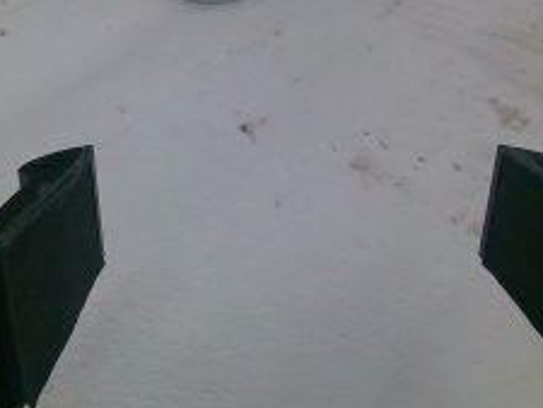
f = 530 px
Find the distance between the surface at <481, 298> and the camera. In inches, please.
7.0 in
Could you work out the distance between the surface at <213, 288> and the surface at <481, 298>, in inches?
3.5 in
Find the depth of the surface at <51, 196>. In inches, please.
3.2 in
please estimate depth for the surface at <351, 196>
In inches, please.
8.1 in
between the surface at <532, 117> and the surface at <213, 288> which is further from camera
the surface at <532, 117>
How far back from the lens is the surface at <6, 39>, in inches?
10.6 in
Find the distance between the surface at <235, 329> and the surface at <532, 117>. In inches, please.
6.4 in
